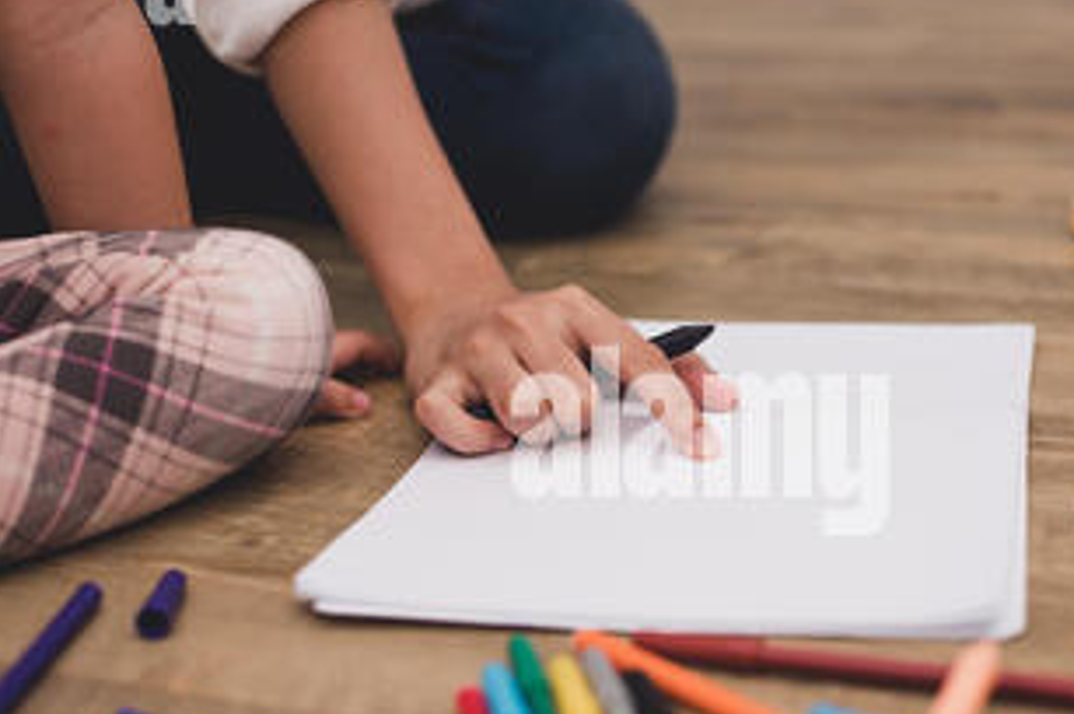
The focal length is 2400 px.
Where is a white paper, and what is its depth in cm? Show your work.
Pixel: (746, 512)
Edge pixels: (299, 582), (1026, 456)
Apparent size = √((1026 − 299)² + (582 − 456)²) = 738 px
Actual size ≈ 23.2 cm
Depth = focal length × actual size / apparent size = 2400 × 23.2 / 738 = 75.4 cm
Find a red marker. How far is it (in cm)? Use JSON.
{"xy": [865, 666], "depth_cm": 67.2}
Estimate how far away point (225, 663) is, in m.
0.709
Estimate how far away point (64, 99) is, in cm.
89.8
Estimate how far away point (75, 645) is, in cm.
72.1
